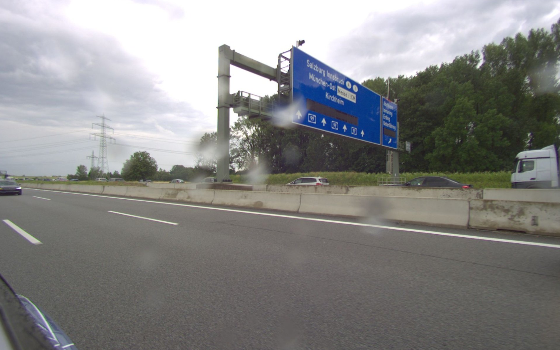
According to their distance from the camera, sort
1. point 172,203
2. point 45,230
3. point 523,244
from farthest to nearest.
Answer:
point 172,203 > point 45,230 > point 523,244

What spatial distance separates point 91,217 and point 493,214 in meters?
12.8

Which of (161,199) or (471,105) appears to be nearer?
(161,199)

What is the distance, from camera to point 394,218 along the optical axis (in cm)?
955

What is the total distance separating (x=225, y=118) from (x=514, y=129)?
63.5 metres

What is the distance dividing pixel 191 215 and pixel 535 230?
10357 mm

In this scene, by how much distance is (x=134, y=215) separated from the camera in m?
12.1

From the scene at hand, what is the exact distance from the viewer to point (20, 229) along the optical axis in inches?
345

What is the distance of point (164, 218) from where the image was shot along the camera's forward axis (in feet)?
36.2

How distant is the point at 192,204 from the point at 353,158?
64.8m

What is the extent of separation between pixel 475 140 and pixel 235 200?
5548 centimetres

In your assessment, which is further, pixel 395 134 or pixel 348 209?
pixel 395 134

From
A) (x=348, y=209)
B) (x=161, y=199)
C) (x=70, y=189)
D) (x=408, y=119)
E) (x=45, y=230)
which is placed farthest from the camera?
(x=408, y=119)

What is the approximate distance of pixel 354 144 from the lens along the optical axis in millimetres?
76472

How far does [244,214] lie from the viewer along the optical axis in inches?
474

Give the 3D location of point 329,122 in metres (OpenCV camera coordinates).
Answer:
(4.28, -4.41, 25.47)

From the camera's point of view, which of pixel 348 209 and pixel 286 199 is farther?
pixel 286 199

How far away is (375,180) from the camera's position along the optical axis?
50568mm

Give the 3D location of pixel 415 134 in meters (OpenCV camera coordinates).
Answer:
(32.84, -9.48, 71.25)

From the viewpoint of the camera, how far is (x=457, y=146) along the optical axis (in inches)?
2504

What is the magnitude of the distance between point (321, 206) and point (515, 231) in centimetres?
736

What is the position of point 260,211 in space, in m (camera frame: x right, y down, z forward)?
(-0.91, 1.59, 13.18)

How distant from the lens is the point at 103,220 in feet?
34.5
